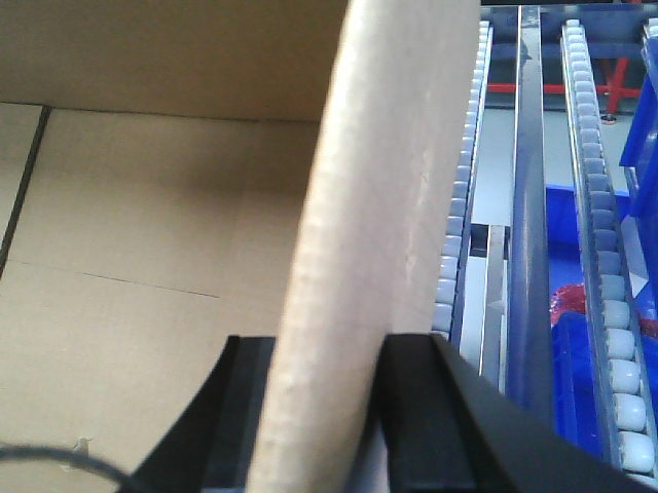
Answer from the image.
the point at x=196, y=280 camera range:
35.0 centimetres
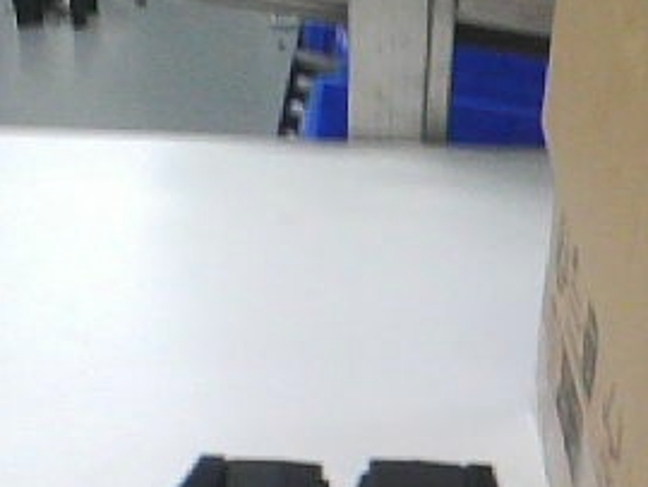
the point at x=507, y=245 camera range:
61.2 centimetres
